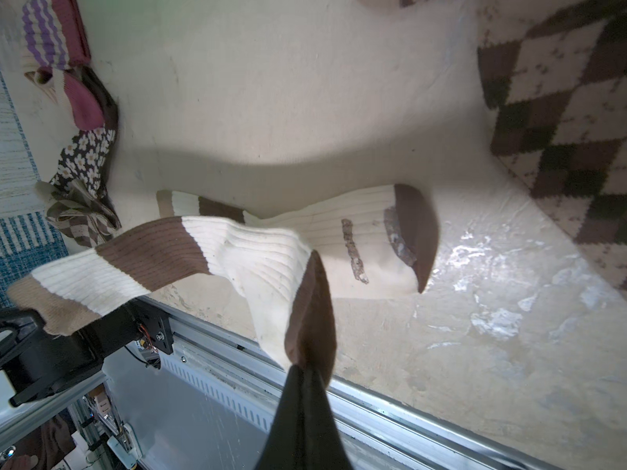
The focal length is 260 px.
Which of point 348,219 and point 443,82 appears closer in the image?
point 443,82

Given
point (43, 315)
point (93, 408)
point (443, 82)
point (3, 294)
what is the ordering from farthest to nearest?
1. point (93, 408)
2. point (3, 294)
3. point (43, 315)
4. point (443, 82)

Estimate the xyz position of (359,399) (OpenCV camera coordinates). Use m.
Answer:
(0.041, 0.139, 0.244)

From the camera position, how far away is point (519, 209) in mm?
145

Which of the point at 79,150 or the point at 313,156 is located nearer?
the point at 313,156

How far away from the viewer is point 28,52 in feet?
1.040

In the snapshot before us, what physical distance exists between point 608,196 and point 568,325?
0.220 ft

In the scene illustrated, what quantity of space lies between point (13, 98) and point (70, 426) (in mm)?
1229

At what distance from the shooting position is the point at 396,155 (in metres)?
0.165

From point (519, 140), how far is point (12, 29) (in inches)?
25.56

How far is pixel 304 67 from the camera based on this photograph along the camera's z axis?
17.6cm

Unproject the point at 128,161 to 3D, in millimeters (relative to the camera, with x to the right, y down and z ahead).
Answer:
(-230, -86, 318)

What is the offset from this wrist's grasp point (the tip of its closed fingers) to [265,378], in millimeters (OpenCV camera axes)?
(-54, 108, 217)

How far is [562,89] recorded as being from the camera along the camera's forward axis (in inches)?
4.50

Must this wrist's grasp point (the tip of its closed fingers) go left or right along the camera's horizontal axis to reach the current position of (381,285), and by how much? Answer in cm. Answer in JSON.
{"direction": "right", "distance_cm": 5.2}

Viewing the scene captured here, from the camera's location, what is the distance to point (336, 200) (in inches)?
7.60

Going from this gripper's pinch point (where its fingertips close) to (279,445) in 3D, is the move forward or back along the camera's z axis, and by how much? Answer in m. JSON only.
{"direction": "back", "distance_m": 0.034}

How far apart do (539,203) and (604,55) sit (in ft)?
0.192

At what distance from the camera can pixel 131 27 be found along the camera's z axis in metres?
0.245

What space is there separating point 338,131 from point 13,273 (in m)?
0.751

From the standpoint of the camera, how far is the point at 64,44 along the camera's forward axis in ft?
0.982

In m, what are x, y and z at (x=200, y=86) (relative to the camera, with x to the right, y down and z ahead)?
(-0.099, -0.121, 0.225)

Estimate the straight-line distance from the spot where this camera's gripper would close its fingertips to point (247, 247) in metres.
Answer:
0.102

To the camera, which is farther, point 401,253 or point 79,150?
point 79,150

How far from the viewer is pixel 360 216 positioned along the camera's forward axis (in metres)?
0.185

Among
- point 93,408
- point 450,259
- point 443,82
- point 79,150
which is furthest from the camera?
point 93,408

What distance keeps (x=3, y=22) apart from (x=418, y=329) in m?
0.688
